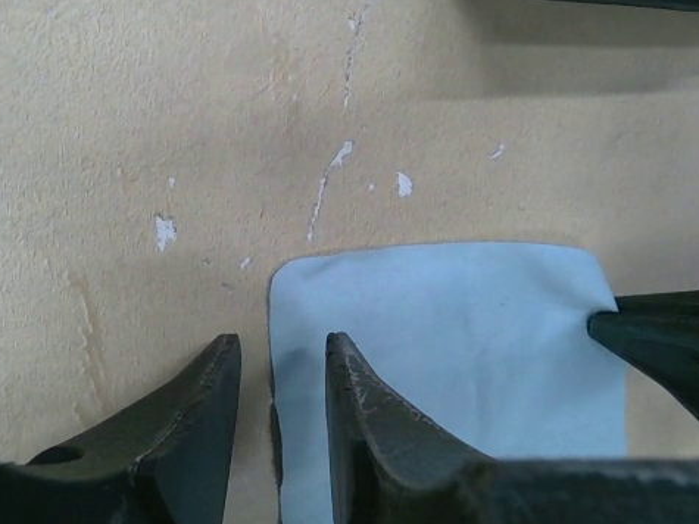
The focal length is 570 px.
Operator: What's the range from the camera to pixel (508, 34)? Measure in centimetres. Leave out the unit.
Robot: 18.5
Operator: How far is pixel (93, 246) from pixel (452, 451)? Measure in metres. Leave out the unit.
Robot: 0.100
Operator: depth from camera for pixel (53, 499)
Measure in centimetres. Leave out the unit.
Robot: 4.2
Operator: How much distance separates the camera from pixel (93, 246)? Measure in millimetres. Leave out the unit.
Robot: 135
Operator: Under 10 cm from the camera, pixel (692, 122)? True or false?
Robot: False
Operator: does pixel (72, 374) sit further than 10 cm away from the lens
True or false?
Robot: True
